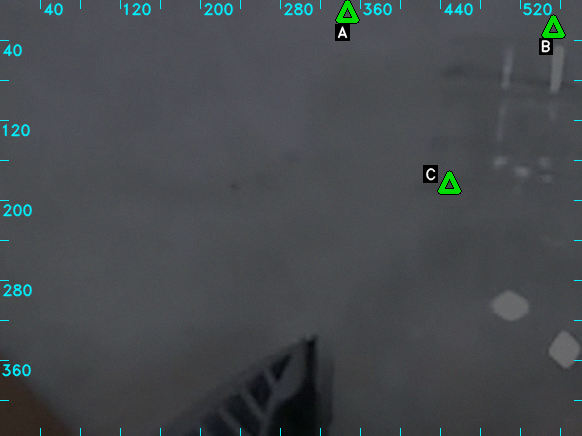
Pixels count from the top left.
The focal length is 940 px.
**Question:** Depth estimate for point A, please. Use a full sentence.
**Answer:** The estimated depth of point A from the camera is 5.5 inches.

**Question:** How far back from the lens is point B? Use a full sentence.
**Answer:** The distance from the camera to point B comes out to 5.3 inches.

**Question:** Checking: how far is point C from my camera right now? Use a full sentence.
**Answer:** The z-distance from the camera to point C is 5.5 inches.

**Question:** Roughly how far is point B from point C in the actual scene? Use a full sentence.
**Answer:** The segment joining point B and point C has a length of 1.1 inches.

